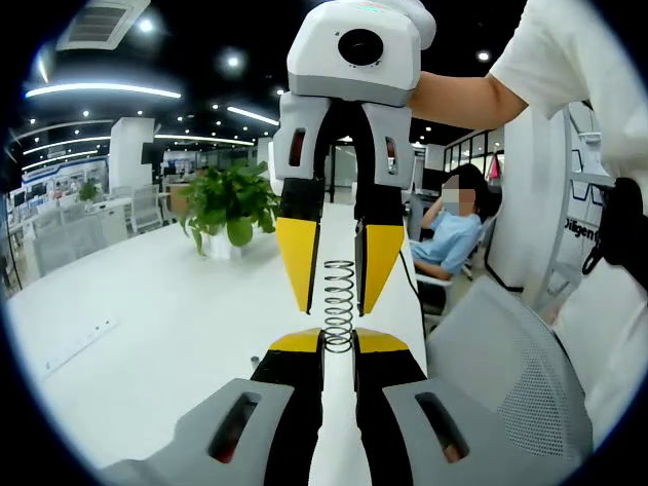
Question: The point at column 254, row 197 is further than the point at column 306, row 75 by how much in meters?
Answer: Around 0.481 m deeper.

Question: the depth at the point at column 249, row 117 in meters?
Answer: It's about 4.912 m away.

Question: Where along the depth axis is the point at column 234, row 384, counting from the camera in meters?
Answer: 0.058 m or so.

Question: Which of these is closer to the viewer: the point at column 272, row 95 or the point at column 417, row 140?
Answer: Looks like the point at column 272, row 95.

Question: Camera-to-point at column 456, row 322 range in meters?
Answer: It's 0.294 m away.

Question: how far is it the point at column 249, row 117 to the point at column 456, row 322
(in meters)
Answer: Looks like 6.215 m.

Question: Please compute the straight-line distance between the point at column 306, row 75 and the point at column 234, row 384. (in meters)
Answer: About 0.146 m, straight-line.

